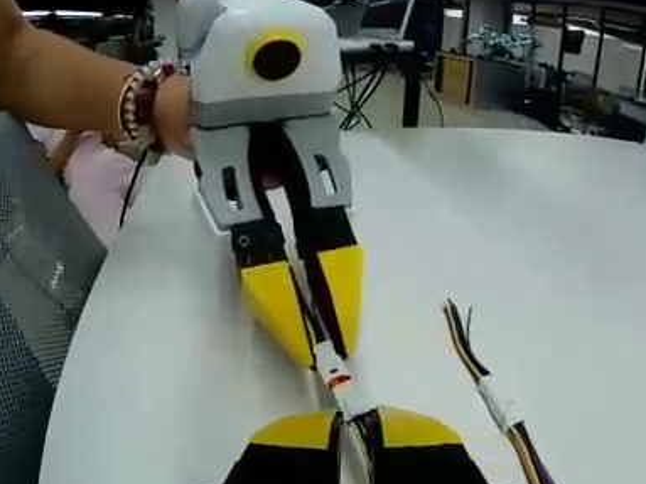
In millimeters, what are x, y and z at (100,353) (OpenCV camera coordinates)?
(-149, 71, 194)

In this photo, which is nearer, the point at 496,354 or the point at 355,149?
the point at 496,354

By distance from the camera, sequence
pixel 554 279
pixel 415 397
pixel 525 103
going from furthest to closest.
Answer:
pixel 525 103 > pixel 554 279 > pixel 415 397

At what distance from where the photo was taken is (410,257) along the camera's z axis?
27.1cm

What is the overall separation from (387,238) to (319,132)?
13.4cm

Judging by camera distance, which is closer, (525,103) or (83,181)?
(83,181)

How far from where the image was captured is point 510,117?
4.05m

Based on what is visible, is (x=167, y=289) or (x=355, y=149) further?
(x=355, y=149)

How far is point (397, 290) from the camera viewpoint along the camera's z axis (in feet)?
0.78

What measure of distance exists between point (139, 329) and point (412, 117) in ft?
2.35

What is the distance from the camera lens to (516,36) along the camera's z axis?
4212 mm

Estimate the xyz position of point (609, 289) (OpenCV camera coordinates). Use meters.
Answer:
(0.235, 0.037, 0.221)

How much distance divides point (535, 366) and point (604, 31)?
234.06 inches

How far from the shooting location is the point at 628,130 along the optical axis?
2.72m

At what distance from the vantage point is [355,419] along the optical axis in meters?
0.12

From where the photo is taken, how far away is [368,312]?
222 mm

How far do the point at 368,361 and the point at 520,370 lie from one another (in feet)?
0.29

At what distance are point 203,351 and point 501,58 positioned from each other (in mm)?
5785

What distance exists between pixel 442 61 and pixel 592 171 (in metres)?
4.90

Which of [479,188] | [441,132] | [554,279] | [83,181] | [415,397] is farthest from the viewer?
[83,181]

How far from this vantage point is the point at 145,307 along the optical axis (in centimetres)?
23.1

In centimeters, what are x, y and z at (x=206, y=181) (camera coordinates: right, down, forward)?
(-5.7, -3.0, 16.5)

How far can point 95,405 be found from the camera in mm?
160
